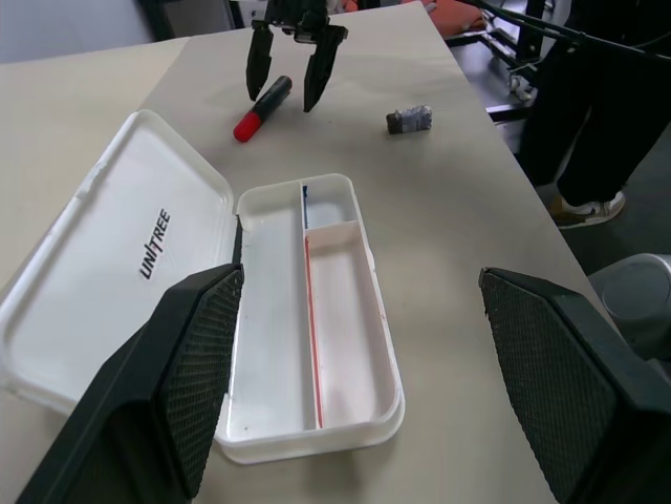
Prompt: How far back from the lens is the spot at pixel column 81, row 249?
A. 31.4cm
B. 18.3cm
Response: B.

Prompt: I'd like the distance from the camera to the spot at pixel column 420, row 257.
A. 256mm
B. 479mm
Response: A.

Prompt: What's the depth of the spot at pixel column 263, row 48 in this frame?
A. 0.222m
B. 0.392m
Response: B.

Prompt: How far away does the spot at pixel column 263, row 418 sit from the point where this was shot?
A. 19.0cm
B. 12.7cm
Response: A.

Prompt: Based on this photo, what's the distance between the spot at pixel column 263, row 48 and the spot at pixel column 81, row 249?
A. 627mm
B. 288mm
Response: B.

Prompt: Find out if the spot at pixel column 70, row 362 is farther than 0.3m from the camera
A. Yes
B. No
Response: B.

